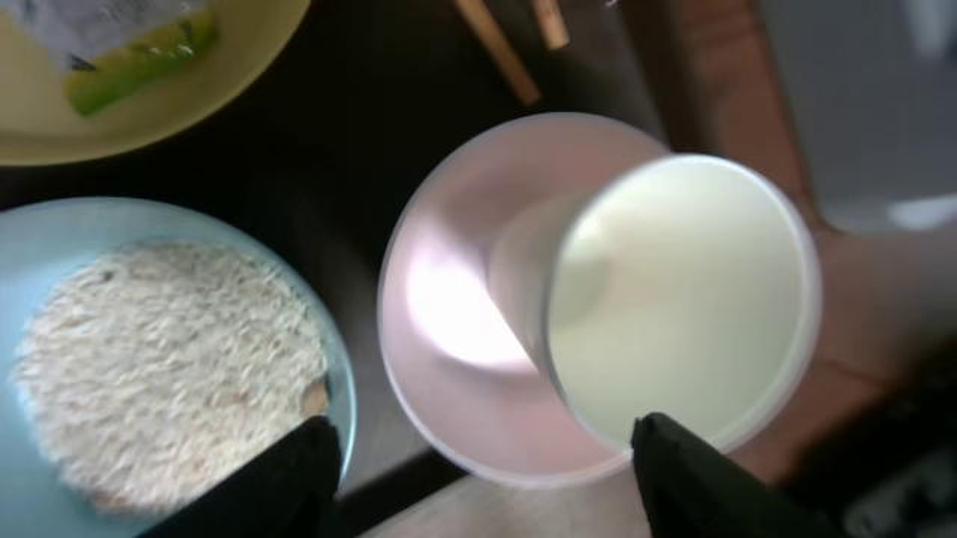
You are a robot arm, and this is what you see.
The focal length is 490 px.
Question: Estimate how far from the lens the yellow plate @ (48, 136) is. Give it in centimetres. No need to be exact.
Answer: 14cm

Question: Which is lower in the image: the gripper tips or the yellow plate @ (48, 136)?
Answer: The gripper tips

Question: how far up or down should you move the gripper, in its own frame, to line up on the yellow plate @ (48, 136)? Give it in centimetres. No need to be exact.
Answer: Up 4cm

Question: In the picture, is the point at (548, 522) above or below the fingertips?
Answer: Below

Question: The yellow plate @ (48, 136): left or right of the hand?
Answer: Left

